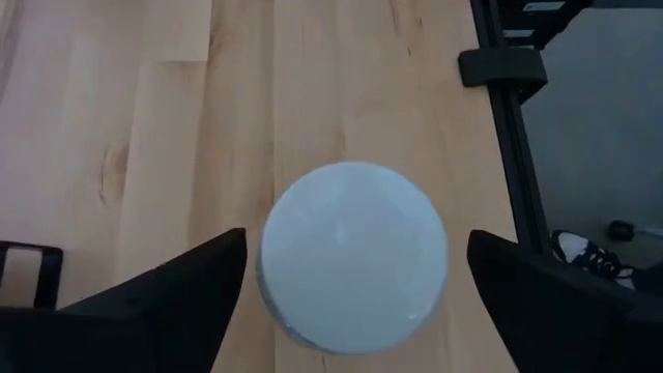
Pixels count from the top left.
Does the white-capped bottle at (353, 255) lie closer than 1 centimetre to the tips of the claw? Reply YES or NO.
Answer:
NO
